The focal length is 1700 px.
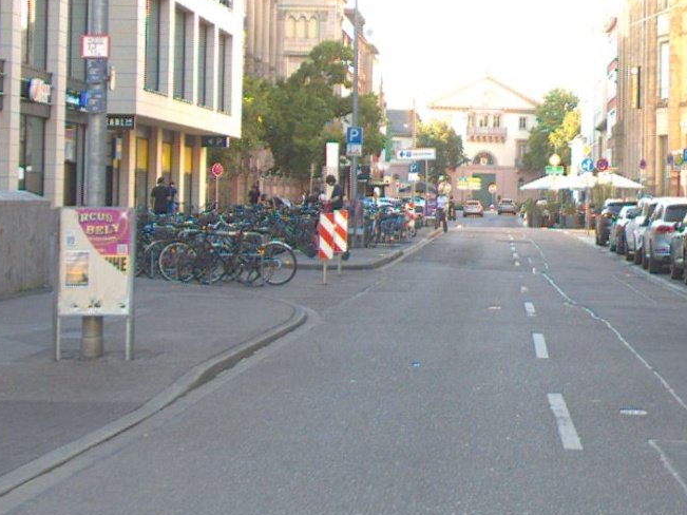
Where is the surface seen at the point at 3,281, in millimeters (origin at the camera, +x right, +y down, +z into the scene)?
(-4452, 288, 22990)

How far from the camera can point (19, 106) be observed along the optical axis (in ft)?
157

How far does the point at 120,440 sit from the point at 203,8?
190 feet

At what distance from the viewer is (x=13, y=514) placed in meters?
8.88

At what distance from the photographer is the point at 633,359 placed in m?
18.1

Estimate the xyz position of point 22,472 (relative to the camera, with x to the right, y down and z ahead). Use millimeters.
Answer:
(-1833, 1170, 10092)

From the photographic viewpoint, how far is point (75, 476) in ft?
33.1

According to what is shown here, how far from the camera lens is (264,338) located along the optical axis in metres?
19.1

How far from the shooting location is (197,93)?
2655 inches

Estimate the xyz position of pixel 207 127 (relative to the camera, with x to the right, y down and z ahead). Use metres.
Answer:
(-5.47, -5.07, 69.78)

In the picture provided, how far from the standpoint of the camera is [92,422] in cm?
1250

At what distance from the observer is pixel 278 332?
19905mm

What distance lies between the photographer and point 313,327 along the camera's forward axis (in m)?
21.9
